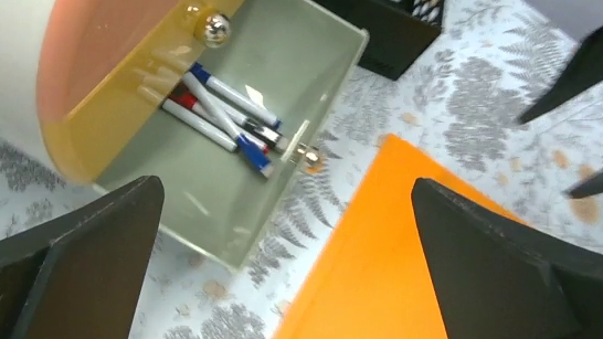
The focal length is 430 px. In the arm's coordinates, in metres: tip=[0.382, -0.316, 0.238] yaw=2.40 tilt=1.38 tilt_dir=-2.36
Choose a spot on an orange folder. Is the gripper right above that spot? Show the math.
Orange folder: pixel (361, 332)
Where the gripper would land: (228, 262)
Error right in the picture ≈ 0.121 m
Error up in the picture ≈ -0.031 m
Picture right, in the arm's axes = (cos(yaw), sin(yaw)) = (cos(2.40), sin(2.40)) = (-0.737, 0.675)
Picture up, in the arm's axes = (-sin(yaw), cos(yaw)) = (-0.675, -0.737)
Move = error right × picture right + error up × picture up = 0.121 × (-0.737, 0.675) + (-0.031) × (-0.675, -0.737) = (-0.068, 0.105) m
Goal = tip + move = (0.382, -0.316) + (-0.068, 0.105) = (0.314, -0.211) m
Distance to move = √((-0.068)² + 0.105²) = 0.125 m
Lined up (within 0.02 m)? 0.125 ≥ 0.02, so no
